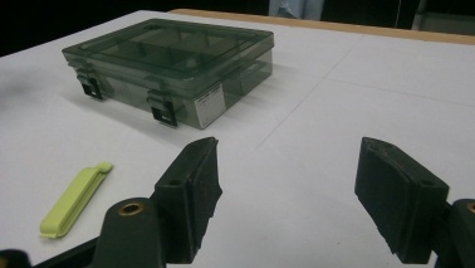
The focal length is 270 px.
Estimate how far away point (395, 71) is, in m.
0.301
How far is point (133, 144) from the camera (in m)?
0.240
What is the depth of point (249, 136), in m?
0.233
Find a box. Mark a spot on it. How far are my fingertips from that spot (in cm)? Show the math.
Where the fingertips would meet: at (287, 166), depth ≈ 11.2 cm
Box: at (202, 53), depth ≈ 27.4 cm
Ahead = object depth - fingertip depth = 27.4 - 11.2 = 16.2 cm
Right of the fingertips ≈ -7.2 cm
Down from the fingertips ≈ -10.4 cm
Straight-line distance = sqrt(ahead^2 + right^2 + down^2) = sqrt(16.2^2 + (-7.2)^2 + (-10.4)^2) = 20.6 cm
